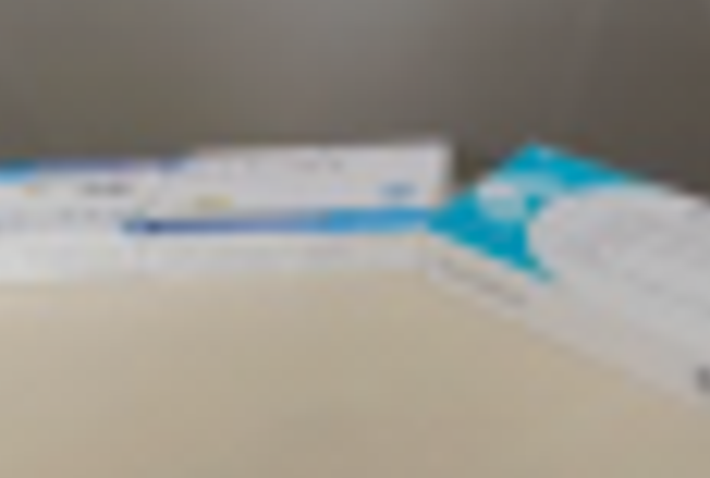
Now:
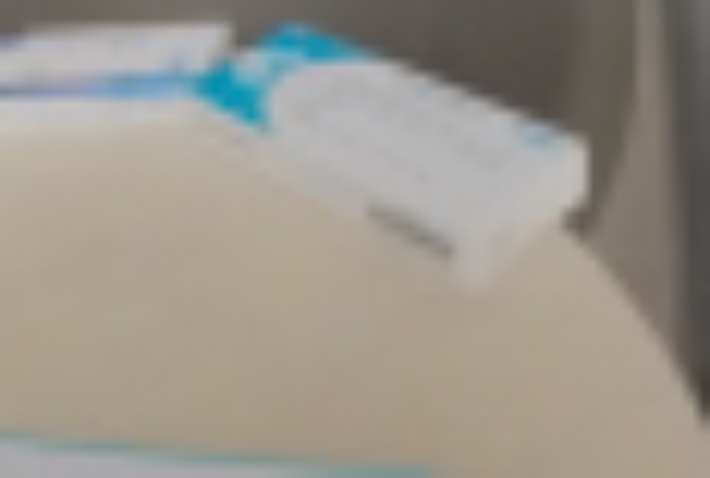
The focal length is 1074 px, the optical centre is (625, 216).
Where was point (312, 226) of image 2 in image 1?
[612, 389]
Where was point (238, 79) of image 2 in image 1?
[487, 214]
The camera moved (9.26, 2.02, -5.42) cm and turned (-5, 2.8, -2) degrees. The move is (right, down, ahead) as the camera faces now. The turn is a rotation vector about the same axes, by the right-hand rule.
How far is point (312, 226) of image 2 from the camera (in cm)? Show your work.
Same point in image 1: (612, 389)
Lens distortion: too large to triangulate
Depth: about 37.9 cm
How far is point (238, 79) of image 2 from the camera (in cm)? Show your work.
Same point in image 1: (487, 214)
Lens distortion: too large to triangulate
Depth: about 41.5 cm
